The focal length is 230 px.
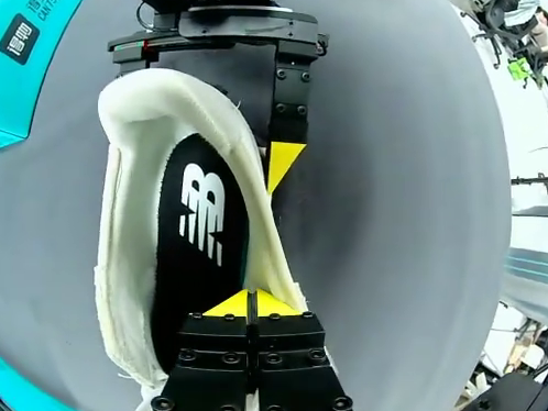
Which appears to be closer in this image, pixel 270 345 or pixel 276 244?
pixel 270 345

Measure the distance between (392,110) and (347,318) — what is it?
19.5 centimetres

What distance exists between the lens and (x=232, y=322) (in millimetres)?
81

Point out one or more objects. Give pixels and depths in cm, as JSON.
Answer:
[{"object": "black insole", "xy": [190, 252], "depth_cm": 13.4}]

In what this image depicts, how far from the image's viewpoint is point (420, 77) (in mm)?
195

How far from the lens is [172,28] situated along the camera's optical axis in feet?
0.331

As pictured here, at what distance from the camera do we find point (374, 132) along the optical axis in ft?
0.608

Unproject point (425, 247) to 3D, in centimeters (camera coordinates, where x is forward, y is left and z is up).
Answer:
(19.2, -15.0, -4.2)

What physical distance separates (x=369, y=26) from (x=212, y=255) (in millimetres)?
280

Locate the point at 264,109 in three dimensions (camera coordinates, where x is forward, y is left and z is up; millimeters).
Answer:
(174, 6, 76)

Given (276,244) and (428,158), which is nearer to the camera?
(276,244)

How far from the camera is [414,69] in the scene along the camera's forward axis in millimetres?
194

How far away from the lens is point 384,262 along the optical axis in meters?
0.186

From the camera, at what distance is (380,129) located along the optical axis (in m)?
0.186

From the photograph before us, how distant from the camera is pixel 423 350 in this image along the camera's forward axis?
0.196 meters

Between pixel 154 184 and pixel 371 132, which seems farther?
pixel 371 132

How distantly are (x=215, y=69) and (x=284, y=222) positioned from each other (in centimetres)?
14.0

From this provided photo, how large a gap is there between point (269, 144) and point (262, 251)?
6.2 cm
